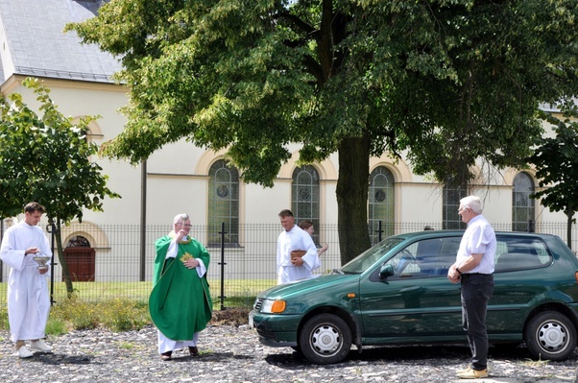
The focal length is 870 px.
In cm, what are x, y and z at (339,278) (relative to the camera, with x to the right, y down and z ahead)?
(60, 104, 1028)

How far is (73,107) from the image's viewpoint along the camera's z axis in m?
29.6

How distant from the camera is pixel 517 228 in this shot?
3451 cm

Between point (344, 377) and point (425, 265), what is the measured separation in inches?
77.1

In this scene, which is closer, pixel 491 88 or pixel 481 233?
pixel 481 233

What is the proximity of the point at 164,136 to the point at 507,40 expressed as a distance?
6.57 m

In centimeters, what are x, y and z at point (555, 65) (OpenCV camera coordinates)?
(465, -220, 1512)

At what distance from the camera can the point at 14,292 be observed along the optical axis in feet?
36.0

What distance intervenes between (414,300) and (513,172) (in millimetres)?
24260

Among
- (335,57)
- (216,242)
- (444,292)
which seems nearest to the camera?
(444,292)

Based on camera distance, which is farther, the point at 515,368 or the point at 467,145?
the point at 467,145

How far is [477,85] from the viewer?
15.9 m

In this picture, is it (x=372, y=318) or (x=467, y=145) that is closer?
(x=372, y=318)

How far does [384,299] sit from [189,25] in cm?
837

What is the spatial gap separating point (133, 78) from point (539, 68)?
26.5ft

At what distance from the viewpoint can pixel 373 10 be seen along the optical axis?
48.7 ft

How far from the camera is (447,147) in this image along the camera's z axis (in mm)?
16706

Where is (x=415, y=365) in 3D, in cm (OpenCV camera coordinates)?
(143, 197, 982)

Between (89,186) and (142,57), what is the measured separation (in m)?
3.68

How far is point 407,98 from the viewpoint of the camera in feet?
54.9

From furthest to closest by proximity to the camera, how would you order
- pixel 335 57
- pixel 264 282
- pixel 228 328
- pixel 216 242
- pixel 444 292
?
pixel 216 242 > pixel 264 282 > pixel 335 57 > pixel 228 328 > pixel 444 292

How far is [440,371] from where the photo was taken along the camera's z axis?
930cm

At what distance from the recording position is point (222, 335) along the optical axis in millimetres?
13156
